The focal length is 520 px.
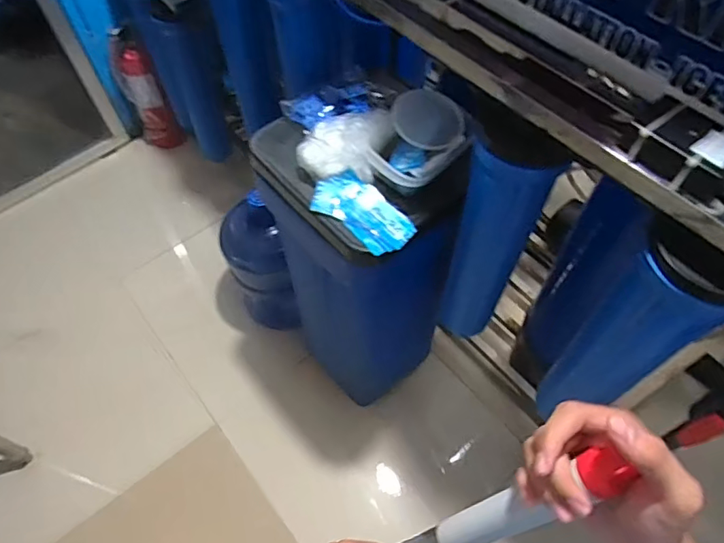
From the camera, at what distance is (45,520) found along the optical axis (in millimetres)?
1538

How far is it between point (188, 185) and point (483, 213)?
187.3cm

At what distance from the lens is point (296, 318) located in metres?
1.504

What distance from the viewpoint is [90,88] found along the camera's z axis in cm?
186.7

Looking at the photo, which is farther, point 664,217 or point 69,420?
point 69,420

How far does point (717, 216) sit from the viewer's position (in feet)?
1.608

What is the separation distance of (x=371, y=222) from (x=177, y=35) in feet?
3.363

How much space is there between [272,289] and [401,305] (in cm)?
46.3

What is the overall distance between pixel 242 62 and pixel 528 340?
3.307 ft

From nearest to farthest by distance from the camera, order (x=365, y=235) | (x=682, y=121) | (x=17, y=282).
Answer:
(x=682, y=121) → (x=365, y=235) → (x=17, y=282)

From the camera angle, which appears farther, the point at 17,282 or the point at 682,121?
the point at 17,282

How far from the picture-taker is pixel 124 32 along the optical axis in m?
1.673

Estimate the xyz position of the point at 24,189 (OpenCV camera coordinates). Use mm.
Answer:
(-1255, -305, 1935)

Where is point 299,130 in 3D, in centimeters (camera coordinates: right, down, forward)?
(-10.8, -24.1, 90.0)

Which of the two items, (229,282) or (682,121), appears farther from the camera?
(229,282)

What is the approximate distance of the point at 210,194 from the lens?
2408mm

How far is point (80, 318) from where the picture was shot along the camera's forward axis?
176.6 cm

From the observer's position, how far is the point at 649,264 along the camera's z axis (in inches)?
22.07

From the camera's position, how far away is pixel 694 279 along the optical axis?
51.9cm

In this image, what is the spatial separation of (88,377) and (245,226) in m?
0.836

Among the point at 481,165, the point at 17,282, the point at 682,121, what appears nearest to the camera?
the point at 682,121

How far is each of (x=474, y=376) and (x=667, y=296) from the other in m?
1.057

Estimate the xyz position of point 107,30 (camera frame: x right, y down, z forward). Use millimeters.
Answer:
(-820, -778, 1681)
